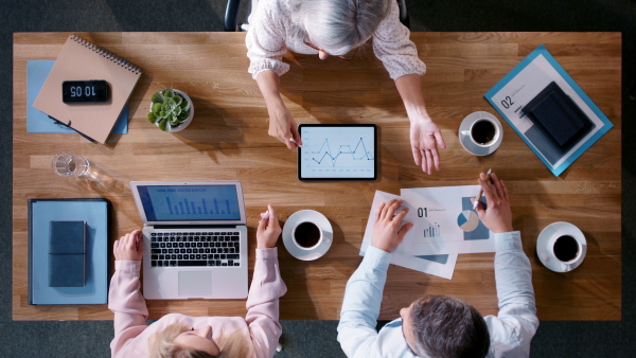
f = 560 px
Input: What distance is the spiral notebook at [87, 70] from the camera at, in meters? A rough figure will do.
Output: 1.70 meters
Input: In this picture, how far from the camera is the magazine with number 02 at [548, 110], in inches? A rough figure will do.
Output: 66 inches
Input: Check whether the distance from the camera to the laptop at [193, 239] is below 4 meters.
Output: Yes
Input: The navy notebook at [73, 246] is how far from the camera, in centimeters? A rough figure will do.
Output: 170 centimeters
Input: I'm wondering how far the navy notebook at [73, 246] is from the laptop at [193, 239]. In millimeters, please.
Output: 364 millimeters
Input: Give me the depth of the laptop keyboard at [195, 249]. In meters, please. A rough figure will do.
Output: 1.70 meters
